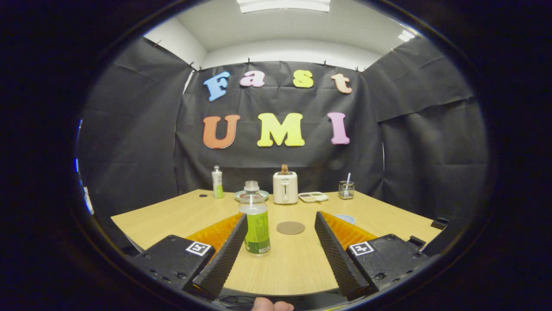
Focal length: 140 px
Could you tell me how far apart the plate located at (x=237, y=194) and the white toaster located at (x=284, y=187) really are?
a) 0.295m b) 0.474m c) 0.763m
Answer: a) 0.295m
am i right that the bottle located at (x=255, y=224) is further from camera than point (x=333, y=68)
a) Yes b) No
Answer: b) No
Which is nearer in depth, the plate located at (x=237, y=194) or the round brown coaster located at (x=290, y=227)?
a) the plate b) the round brown coaster
Answer: b) the round brown coaster
depth from camera for the shallow tray located at (x=313, y=197)
a) 0.435m b) 0.724m
Answer: b) 0.724m
Given the white toaster located at (x=284, y=187) and point (x=251, y=232), return the one farther from the camera.
a) point (x=251, y=232) b) the white toaster located at (x=284, y=187)
Answer: b) the white toaster located at (x=284, y=187)
What is the distance between the camera and point (x=221, y=214)?
a) 0.237m b) 0.951m c) 0.475m d) 0.118m
Answer: c) 0.475m
delta depth point (x=330, y=93) vs point (x=222, y=198)?
a) 0.274m b) 0.419m
Answer: a) 0.274m
If you stretched a string from the bottle located at (x=255, y=224) straight to the round brown coaster located at (x=290, y=227), how long would it be?
a) 0.040m b) 0.211m c) 0.069m d) 0.121m
Answer: b) 0.211m
